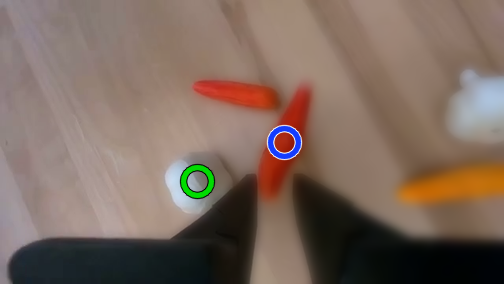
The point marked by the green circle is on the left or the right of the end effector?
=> Left.
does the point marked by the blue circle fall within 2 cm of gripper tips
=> Nope.
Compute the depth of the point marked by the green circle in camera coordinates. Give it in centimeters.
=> 13.3 cm.
